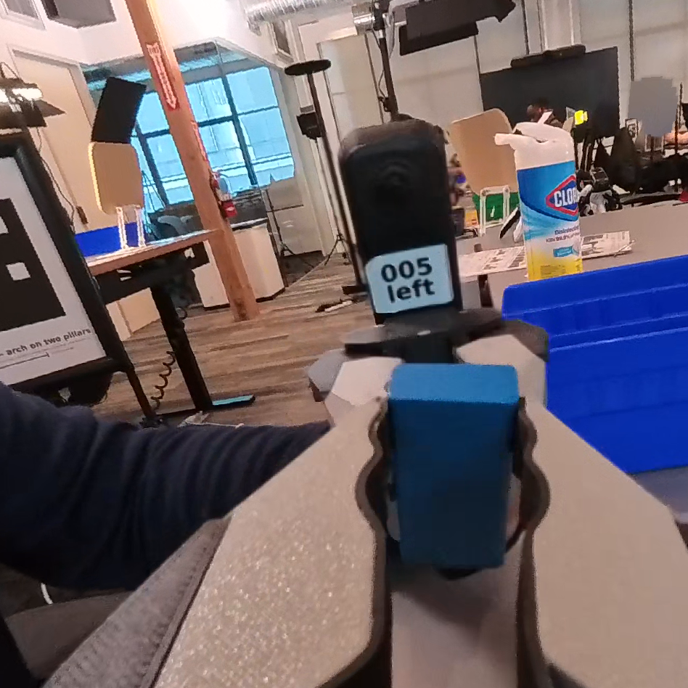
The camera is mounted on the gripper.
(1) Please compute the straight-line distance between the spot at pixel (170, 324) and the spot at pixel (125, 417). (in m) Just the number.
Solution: 0.634
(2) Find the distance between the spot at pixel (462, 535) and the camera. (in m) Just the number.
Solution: 0.144
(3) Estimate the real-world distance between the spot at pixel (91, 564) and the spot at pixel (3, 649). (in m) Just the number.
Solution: 0.065
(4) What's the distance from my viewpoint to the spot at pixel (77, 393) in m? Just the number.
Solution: 2.954
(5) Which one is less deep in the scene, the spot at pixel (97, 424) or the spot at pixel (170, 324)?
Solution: spot at pixel (97, 424)
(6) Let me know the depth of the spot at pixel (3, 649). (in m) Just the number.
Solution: 0.369
